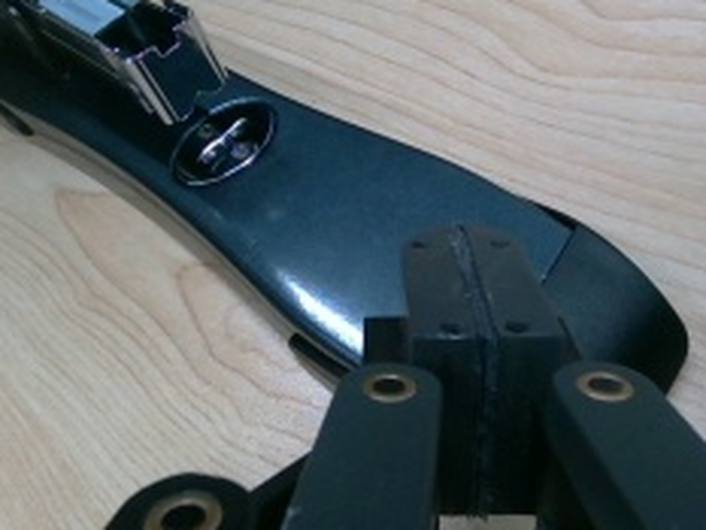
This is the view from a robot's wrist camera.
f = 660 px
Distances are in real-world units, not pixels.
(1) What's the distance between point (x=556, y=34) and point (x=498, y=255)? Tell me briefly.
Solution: A string stretched from point (x=556, y=34) to point (x=498, y=255) would measure 10.9cm.
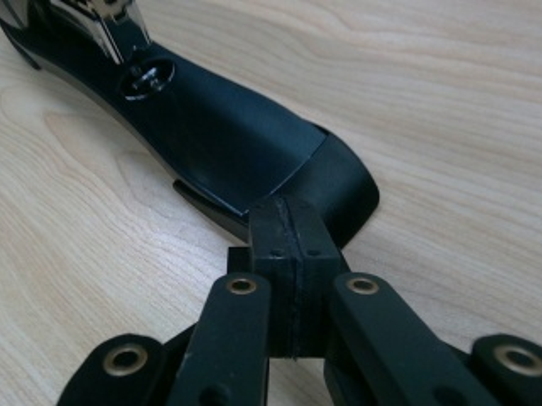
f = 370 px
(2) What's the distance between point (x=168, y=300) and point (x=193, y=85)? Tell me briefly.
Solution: A string stretched from point (x=168, y=300) to point (x=193, y=85) would measure 8.6cm.
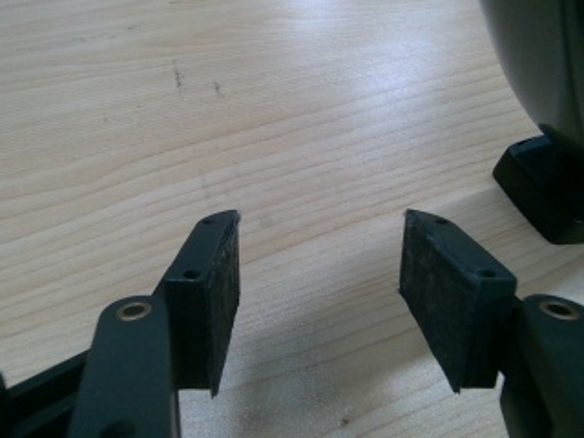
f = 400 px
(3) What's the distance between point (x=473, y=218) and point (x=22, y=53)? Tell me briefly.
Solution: A string stretched from point (x=473, y=218) to point (x=22, y=53) would measure 29.1cm.
